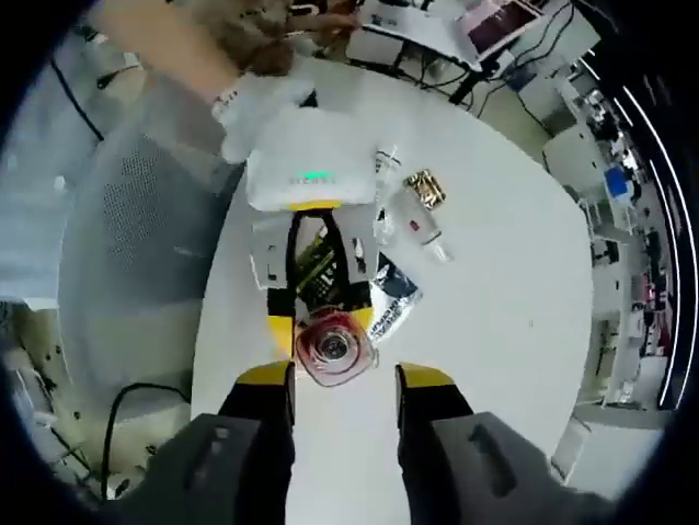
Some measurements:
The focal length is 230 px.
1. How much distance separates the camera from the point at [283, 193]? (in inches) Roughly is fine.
It's 4in away.
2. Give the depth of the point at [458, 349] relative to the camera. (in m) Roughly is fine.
It's roughly 0.32m from the lens.
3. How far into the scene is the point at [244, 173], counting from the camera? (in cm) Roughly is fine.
Looks like 29cm.
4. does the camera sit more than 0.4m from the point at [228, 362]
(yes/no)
No
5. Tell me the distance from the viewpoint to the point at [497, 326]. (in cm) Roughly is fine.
35cm from the camera.
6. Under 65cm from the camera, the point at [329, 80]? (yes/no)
Yes
